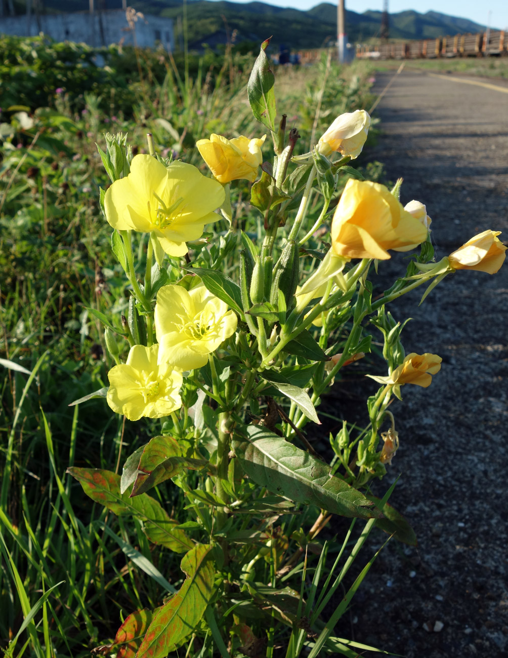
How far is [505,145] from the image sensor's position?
5.61 m

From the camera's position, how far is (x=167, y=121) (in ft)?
10.2

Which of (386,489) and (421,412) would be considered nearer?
(386,489)

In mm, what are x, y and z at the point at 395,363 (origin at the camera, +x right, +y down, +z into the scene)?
(258, 63, 908)

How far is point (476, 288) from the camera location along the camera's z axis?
2678 mm

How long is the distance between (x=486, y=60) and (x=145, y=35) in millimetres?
16570

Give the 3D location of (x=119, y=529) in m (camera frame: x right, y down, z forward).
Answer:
(-0.36, 0.53, 1.32)

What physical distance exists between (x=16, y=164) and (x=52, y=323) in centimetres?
128

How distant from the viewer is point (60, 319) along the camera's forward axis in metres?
2.16

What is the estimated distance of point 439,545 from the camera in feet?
4.38

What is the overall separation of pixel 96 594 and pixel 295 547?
0.50m

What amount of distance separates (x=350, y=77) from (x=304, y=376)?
8952 millimetres

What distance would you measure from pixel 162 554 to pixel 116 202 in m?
0.97

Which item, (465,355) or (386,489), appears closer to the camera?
(386,489)

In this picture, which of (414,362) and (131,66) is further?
(131,66)

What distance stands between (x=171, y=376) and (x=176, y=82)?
673 centimetres

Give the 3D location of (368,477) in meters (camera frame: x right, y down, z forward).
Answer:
(0.23, 0.30, 1.00)

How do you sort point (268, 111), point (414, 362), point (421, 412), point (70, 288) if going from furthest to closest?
1. point (70, 288)
2. point (421, 412)
3. point (414, 362)
4. point (268, 111)

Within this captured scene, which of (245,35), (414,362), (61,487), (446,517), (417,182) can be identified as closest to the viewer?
(414,362)

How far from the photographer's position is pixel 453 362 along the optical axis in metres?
2.09

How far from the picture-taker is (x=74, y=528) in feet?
3.95

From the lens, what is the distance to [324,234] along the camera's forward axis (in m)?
1.91

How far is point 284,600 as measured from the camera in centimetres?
99
